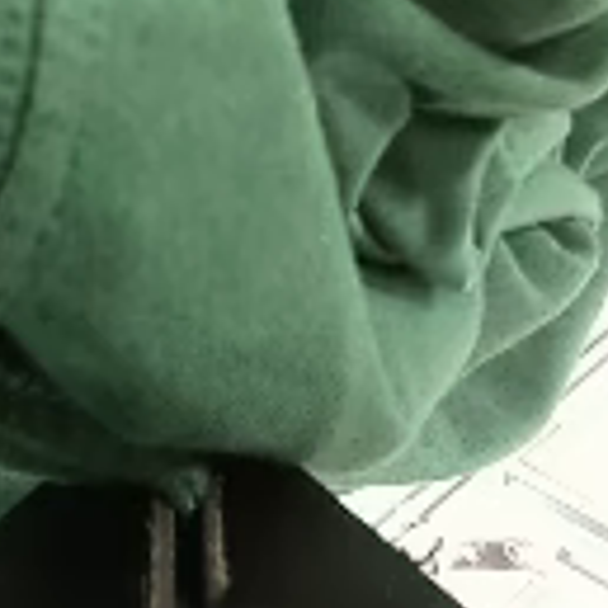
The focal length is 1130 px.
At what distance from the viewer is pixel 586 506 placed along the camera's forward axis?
1.315 feet

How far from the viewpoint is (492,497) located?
39.7cm

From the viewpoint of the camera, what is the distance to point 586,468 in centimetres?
47.5

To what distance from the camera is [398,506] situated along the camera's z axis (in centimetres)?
36.5
